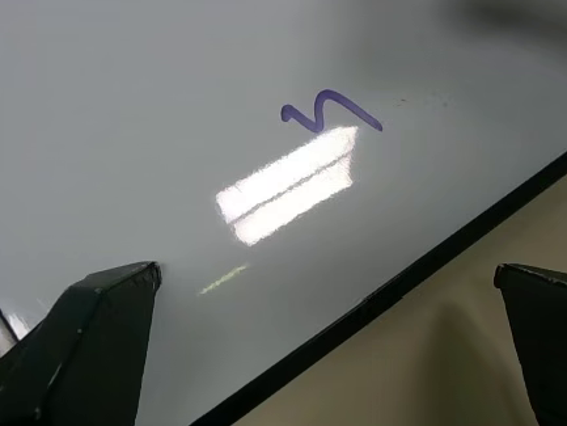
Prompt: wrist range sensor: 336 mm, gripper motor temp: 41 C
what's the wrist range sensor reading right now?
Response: 336 mm

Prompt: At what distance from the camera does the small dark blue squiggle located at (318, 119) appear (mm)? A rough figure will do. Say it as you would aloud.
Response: One hundred twenty-three millimetres.

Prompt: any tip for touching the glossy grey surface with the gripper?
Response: Go gently so it doesn't scratch.

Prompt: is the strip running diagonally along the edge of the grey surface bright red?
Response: No, that strip is black.

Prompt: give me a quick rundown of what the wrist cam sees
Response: A glossy grey surface fills most of the view, with a marker scribble and a bright light reflection on it. A black edge runs diagonally across the lower right, with a beige area beyond it. Dark gripper fingers show at the lower left and right.

